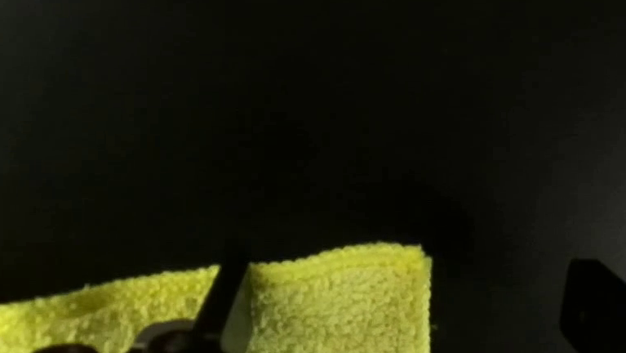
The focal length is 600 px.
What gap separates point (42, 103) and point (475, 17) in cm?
10.6

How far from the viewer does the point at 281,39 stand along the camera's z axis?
0.471 feet

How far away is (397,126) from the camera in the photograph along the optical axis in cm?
15.5

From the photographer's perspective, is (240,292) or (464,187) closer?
(240,292)

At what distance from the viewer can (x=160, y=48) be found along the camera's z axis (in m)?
0.139

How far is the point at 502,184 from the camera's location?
165 mm

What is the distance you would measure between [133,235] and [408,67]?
8.1 cm

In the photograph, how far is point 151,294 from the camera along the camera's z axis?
0.148 meters

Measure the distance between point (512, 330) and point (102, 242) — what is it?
119 millimetres

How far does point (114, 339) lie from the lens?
0.145m

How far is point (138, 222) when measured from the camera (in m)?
0.149

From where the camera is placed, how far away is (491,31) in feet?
0.502

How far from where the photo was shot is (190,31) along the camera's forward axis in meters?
0.139

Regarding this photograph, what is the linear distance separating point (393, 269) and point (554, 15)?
77 mm

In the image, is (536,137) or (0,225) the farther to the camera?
(536,137)

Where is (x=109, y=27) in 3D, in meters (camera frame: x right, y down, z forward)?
(-0.046, -0.034, 0.135)

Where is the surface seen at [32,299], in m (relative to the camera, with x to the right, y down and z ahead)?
(-0.071, 0.031, 0.148)

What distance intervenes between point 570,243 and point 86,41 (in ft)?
0.461

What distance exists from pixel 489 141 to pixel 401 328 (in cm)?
5.6

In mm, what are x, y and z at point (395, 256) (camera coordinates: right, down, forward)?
(22, 22, 161)
